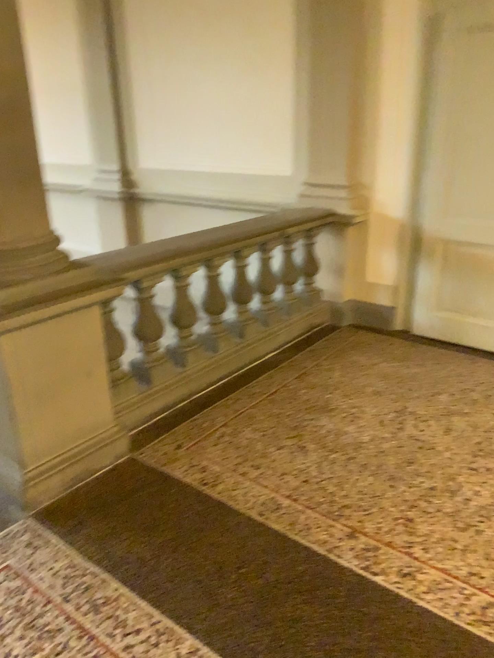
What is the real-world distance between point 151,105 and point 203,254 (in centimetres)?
250

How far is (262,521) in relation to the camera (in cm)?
223

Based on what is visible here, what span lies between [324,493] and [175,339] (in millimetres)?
1354

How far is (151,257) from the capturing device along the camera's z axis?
274cm

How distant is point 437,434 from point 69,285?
6.37ft

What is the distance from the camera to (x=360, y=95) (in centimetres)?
389

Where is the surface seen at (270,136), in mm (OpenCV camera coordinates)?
(199, -1526, 4477)

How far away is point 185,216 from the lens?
4949 mm

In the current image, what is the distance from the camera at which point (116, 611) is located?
184 centimetres

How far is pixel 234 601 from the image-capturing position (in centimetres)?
186

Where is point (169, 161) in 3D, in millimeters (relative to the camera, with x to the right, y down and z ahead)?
(-691, -1452, 4945)

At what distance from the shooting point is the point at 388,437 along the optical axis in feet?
9.20

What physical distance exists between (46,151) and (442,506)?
7.06 ft

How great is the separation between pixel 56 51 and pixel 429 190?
2596 mm

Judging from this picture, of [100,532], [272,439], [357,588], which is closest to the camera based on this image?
[357,588]

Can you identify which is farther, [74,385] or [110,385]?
[110,385]

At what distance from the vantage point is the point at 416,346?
12.7 feet

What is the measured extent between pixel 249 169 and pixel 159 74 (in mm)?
1168

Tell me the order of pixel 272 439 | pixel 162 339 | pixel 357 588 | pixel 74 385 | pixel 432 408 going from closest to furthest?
pixel 357 588, pixel 74 385, pixel 272 439, pixel 432 408, pixel 162 339

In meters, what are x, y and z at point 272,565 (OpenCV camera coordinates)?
(0.10, 0.90, 2.01)

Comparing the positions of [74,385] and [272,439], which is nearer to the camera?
[74,385]

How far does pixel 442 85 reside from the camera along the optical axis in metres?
3.52

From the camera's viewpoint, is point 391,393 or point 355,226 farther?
point 355,226
